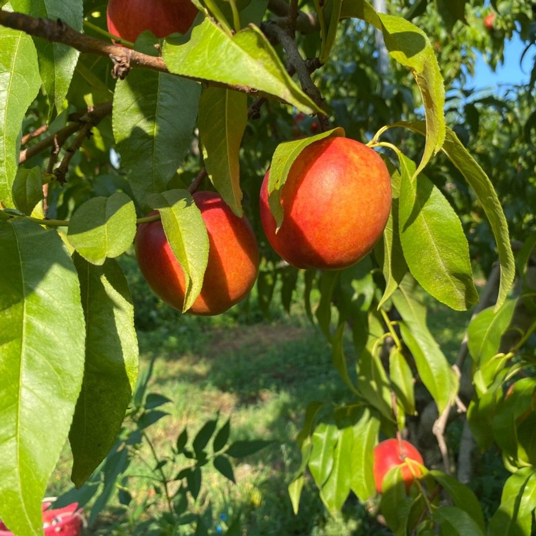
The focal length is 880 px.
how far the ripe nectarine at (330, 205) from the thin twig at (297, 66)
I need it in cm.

Around 7.8 cm.

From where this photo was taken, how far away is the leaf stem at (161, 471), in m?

0.981 m, roughly.

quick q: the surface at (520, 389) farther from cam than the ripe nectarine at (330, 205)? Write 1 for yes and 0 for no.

1

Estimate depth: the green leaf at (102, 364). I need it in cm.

Around 44.1 cm.

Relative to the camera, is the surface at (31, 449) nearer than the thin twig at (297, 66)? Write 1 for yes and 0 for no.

1

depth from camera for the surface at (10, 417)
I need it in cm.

Around 38.8 cm.

